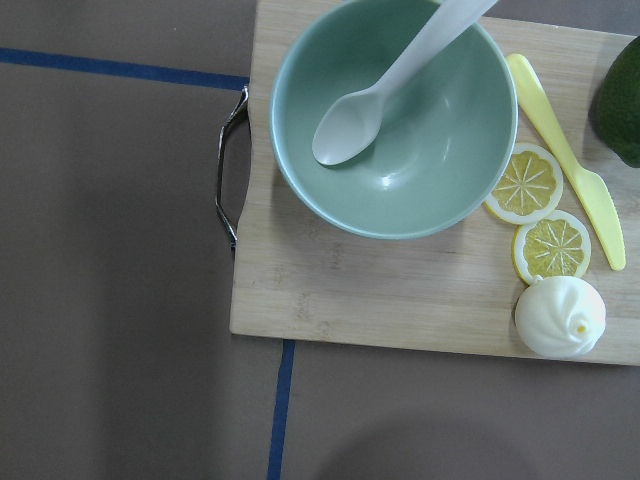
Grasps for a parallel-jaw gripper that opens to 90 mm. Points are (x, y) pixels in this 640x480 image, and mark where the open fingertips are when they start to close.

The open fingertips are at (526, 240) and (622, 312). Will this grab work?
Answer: No

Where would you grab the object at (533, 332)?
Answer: [[530, 365], [572, 261]]

